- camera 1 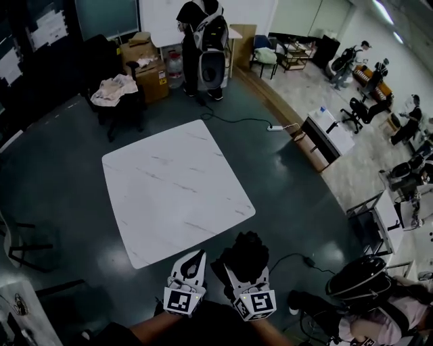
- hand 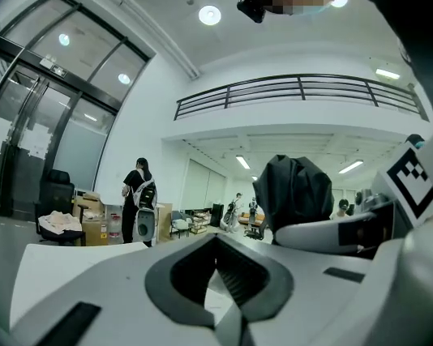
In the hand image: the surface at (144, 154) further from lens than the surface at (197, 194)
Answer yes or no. no
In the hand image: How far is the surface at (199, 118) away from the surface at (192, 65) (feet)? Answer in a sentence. They're about 7 feet apart.
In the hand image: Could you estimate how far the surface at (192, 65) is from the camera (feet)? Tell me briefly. Maybe 10 feet.
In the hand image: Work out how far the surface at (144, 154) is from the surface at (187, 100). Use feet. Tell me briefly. About 6 feet, straight-line.
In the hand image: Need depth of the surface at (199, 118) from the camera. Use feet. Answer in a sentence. I'd say 8 feet.
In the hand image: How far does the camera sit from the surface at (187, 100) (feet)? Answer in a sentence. I'd estimate 10 feet.
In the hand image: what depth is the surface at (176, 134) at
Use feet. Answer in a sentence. I'd say 9 feet.
